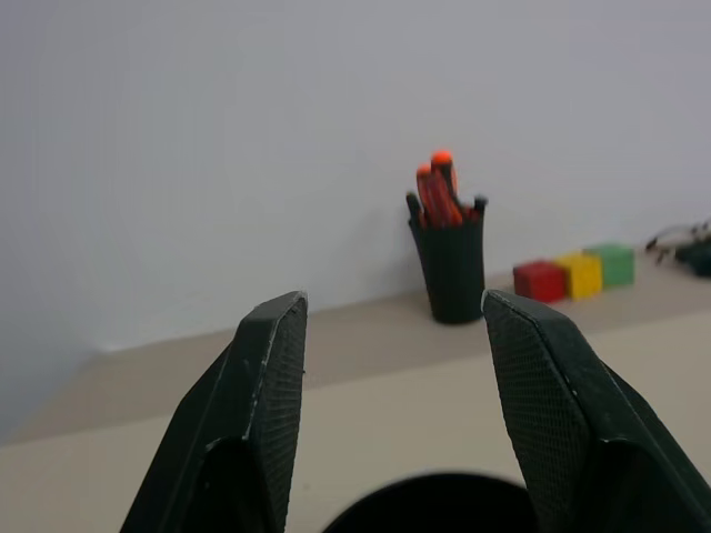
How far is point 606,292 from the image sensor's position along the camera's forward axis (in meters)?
0.50

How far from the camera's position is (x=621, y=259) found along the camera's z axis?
50.3 centimetres

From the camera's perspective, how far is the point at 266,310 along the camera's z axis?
0.08m

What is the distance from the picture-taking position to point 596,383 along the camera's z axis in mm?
64

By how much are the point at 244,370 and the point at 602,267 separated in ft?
1.73

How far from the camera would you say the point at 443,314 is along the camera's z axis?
19.87 inches

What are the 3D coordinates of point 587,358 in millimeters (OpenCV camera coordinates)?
(36, 14, 68)

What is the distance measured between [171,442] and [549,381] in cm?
5.7

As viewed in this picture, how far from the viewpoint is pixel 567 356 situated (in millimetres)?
68

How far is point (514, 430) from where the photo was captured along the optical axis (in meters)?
0.09

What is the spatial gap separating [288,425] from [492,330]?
5.0 centimetres

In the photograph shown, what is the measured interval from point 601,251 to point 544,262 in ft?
0.22

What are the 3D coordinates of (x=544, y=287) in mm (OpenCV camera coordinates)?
(216, 23, 504)

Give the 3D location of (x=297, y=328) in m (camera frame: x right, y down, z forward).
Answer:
(-0.012, 0.013, 0.091)

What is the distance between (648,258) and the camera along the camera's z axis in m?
0.56

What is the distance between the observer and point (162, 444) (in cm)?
6.3
